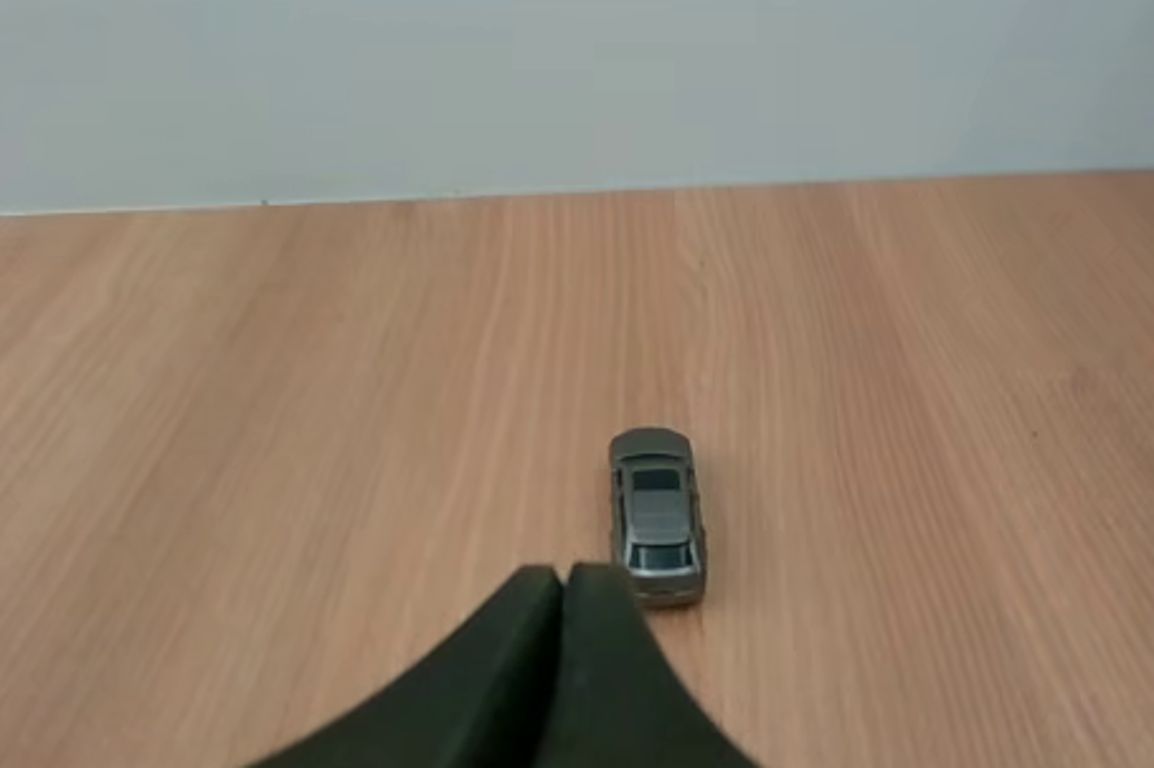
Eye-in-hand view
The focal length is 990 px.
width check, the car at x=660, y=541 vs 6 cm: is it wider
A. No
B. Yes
A
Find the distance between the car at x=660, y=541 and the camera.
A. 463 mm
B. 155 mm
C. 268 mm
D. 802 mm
C
